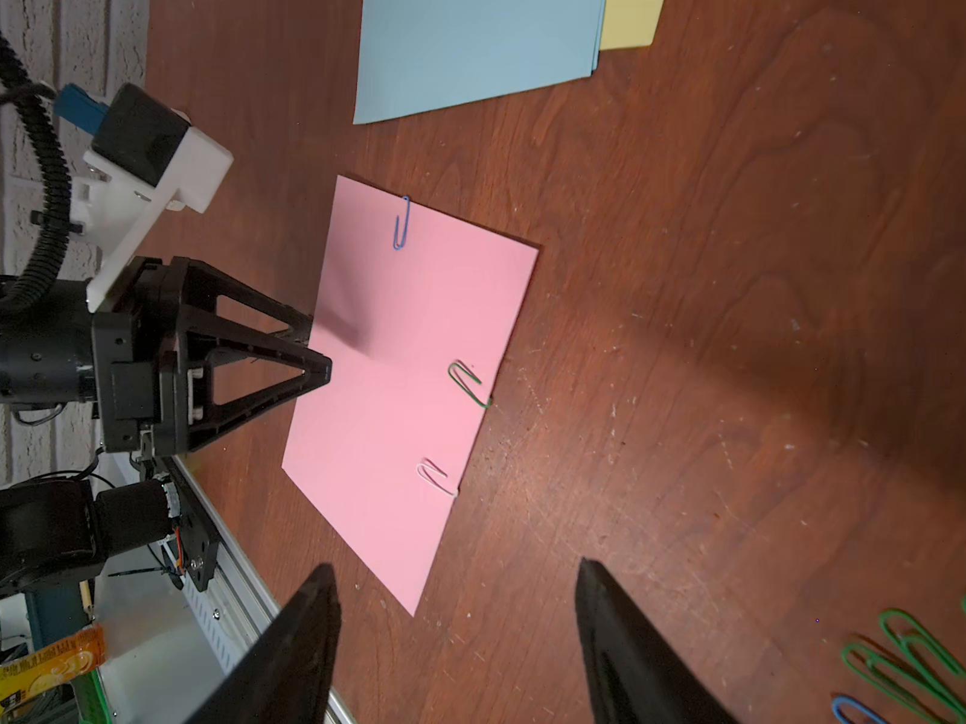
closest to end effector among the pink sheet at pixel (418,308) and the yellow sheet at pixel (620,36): The pink sheet
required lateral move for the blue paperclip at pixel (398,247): Left
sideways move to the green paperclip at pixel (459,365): Left: 0.3 cm
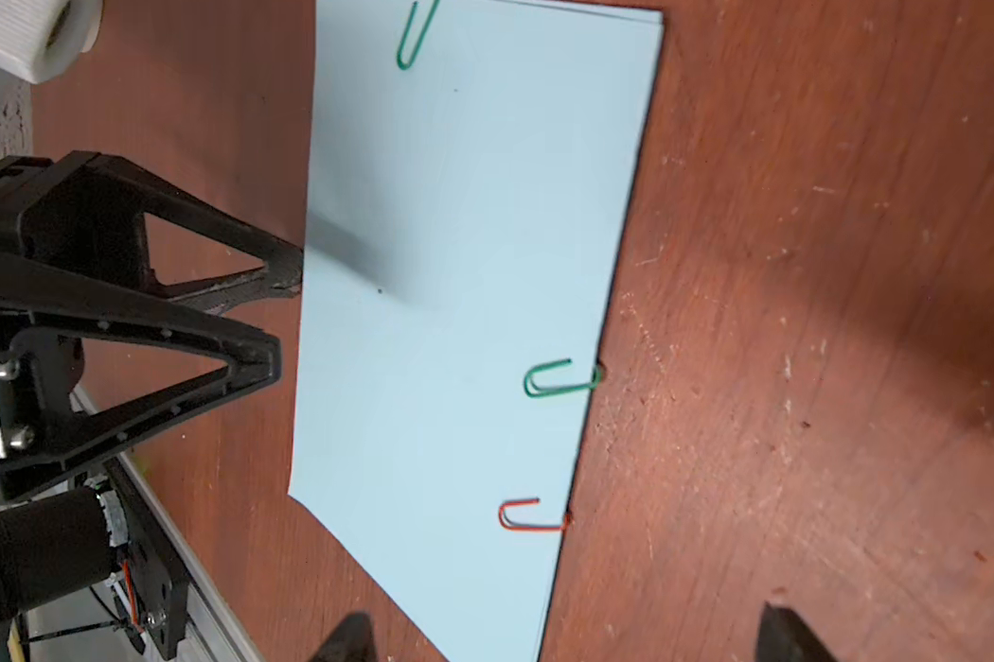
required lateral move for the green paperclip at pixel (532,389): Left
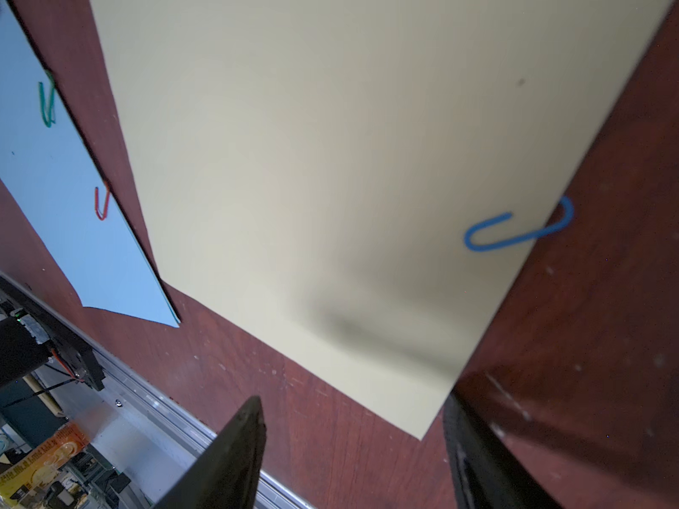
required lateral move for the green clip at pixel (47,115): Left
